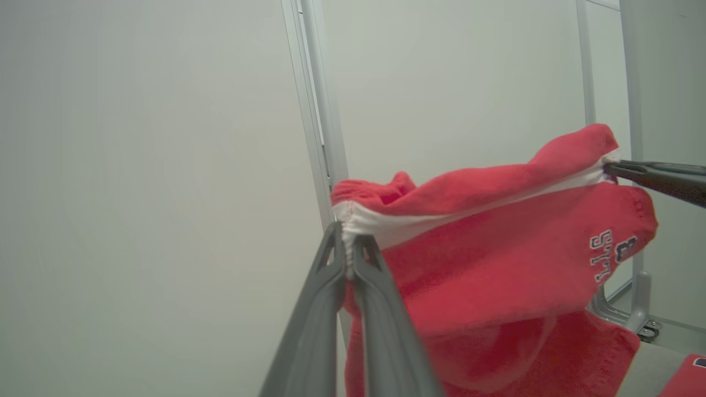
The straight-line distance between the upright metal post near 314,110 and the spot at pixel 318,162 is 9.2 cm.
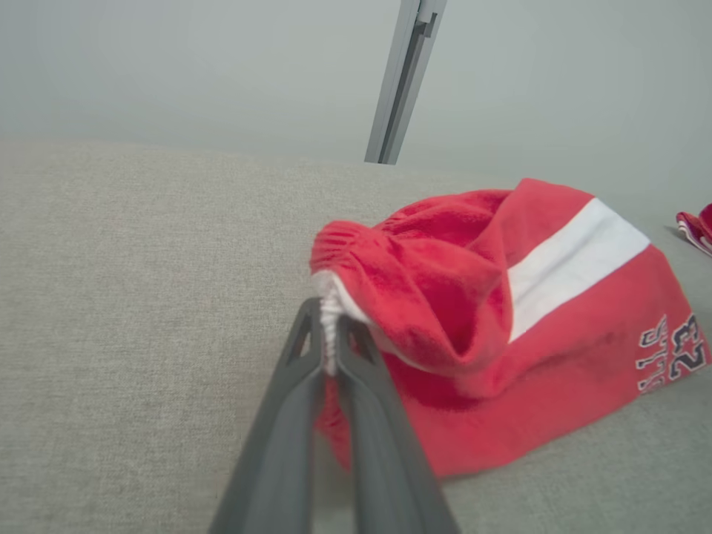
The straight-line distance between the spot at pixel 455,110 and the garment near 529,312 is 62.6 cm.
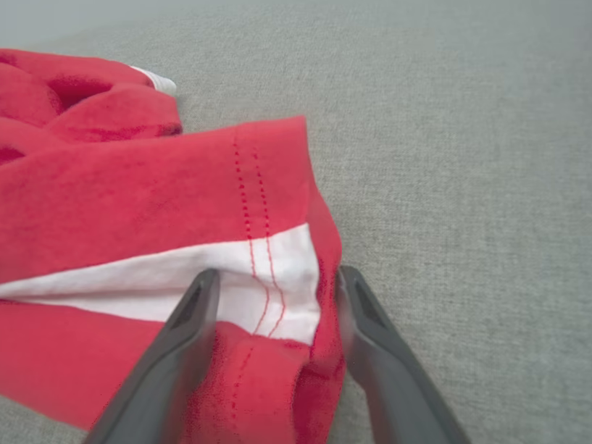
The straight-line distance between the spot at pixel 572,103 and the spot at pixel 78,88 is 21.4 cm.
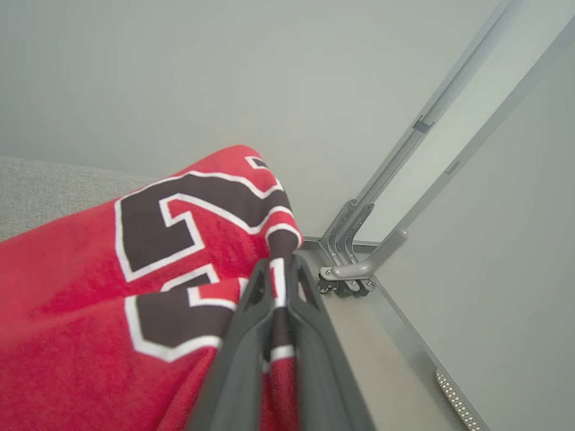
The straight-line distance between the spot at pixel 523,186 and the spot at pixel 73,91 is 73.8 cm.
